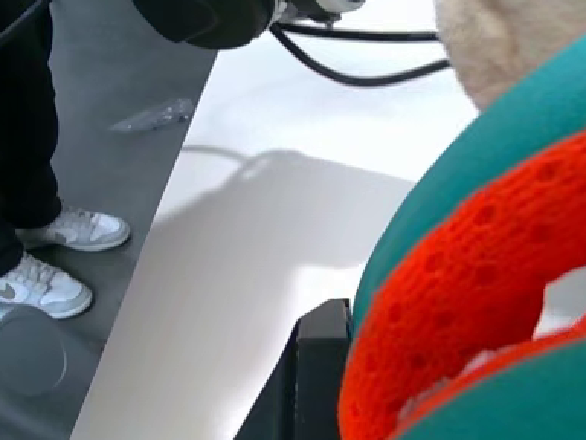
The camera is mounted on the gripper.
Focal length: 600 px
[request] Which is at a greater distance from the camera, the surface at column 243, row 144 or the surface at column 183, row 11? Reply in plain English.
[reply] I think the surface at column 243, row 144.
[request] what is distance of the surface at column 273, row 262 to the camera
I need it in m. Reply in plain English.
[reply] Somewhere near 0.310 metres.
[request] i need the depth for the surface at column 458, row 141
I need it in m. Reply in plain English.
[reply] Maybe 0.061 metres.
[request] The surface at column 208, row 313 farther than the surface at column 539, row 401 by in m? Reply in plain English.
[reply] by 0.240 metres
[request] I'd like the distance from the camera to the surface at column 171, row 298. I need it in m. Reply in plain English.
[reply] 0.294 metres or so.
[request] Kindly provide the distance between the surface at column 539, row 401 and the surface at column 243, row 144. I need it in m. Reply in plain English.
[reply] 0.344 metres
[request] What's the straight distance from the surface at column 458, row 141 over to the surface at column 171, row 298 in m? Reply in plain English.
[reply] Roughly 0.249 metres.
[request] how far is it the surface at column 208, row 313 to the surface at column 273, row 262
I need it in m. Reply in plain English.
[reply] 0.045 metres or so.
